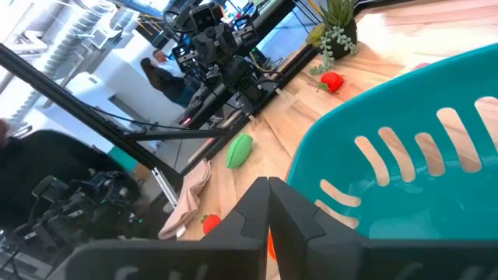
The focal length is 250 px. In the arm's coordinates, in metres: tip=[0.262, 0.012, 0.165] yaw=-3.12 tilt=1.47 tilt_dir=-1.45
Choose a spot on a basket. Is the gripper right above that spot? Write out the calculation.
Basket: pixel (428, 206)
Where the gripper would land: below the picture
Error right in the picture: about 0.043 m
Error up in the picture: about 0.079 m
Picture right, in the arm's axes = (cos(yaw), sin(yaw)) = (cos(-3.12), sin(-3.12)) = (-1.000, -0.022)
Picture up, in the arm's axes = (-sin(yaw), cos(yaw)) = (0.022, -1.000)
Move = error right * picture right + error up * picture up = 0.043 * (-1.000, -0.022) + 0.079 * (0.022, -1.000) = (-0.041, -0.080) m
New position = tip + move = (0.262, 0.012) + (-0.041, -0.080) = (0.221, -0.068) m
Distance to move = sqrt((-0.041)^2 + (-0.080)^2) = 0.090 m
Lined up (within 0.02 m)? 0.090 >= 0.02, so no
